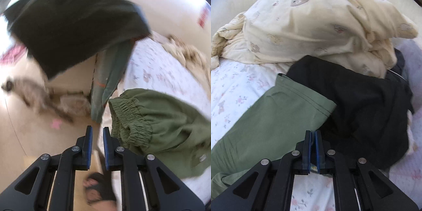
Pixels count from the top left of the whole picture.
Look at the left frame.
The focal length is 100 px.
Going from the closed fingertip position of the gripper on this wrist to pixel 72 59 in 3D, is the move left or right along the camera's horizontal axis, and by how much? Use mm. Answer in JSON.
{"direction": "left", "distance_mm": 85}

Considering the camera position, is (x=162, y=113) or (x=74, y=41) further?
(x=74, y=41)

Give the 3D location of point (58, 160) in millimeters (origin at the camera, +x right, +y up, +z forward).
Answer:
(-37, -44, 65)

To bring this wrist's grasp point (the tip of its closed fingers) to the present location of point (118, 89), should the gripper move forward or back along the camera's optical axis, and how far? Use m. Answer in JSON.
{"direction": "forward", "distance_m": 0.179}

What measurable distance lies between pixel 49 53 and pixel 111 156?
347 mm

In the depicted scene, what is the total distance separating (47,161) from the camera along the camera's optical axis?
0.187 feet

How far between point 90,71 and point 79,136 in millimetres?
414

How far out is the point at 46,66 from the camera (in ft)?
1.012

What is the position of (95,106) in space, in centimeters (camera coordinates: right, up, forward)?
(-5.0, -0.4, 49.5)

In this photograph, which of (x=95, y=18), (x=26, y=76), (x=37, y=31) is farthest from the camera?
(x=26, y=76)

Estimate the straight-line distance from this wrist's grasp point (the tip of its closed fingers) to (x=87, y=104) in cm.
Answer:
53.2

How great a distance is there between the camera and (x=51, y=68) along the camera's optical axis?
12.17 inches

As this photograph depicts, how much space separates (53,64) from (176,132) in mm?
386

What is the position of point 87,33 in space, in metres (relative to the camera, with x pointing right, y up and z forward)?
(-0.040, 0.179, 0.198)

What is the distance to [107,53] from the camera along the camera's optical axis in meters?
0.269

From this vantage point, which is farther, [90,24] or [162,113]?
[90,24]

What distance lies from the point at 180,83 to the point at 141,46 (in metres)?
0.366

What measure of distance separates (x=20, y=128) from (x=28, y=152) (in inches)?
7.67

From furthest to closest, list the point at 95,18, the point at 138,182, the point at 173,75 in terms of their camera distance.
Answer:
the point at 173,75 > the point at 95,18 > the point at 138,182

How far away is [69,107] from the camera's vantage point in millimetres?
638

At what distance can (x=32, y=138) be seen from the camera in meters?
0.510

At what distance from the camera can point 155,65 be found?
17.22 inches

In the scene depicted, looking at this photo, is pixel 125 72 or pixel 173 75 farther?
pixel 173 75

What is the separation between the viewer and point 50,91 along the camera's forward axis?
0.684 m

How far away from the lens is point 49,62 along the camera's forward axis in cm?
29.2

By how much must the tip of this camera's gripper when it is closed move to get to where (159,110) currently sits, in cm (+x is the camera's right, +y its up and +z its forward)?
(9.9, 2.6, 1.6)
